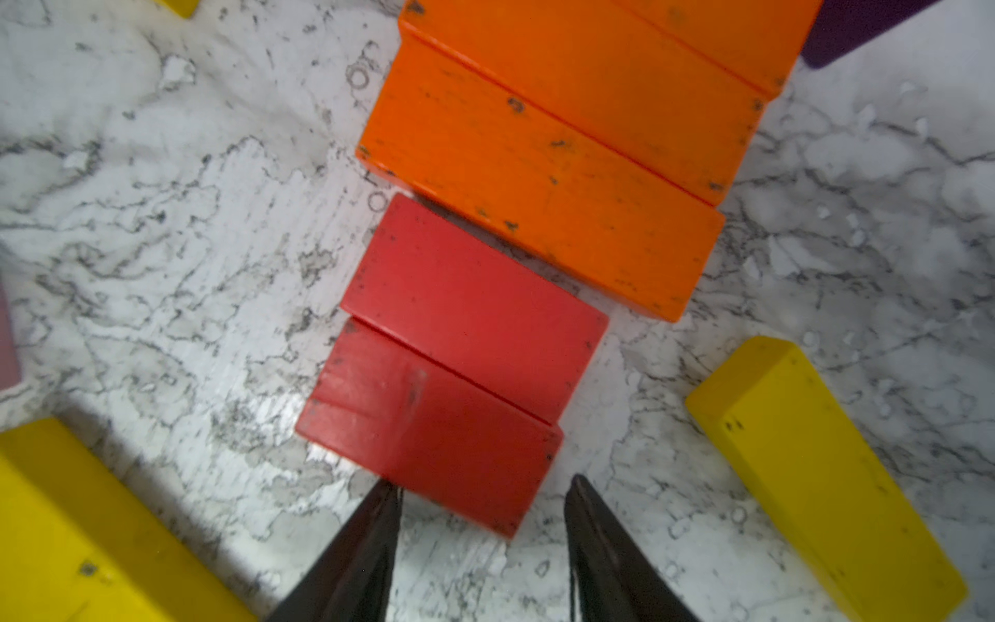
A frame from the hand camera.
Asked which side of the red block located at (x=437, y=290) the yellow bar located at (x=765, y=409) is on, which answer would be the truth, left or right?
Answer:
right
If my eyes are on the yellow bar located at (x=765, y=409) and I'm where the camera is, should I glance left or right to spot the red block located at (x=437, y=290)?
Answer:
left
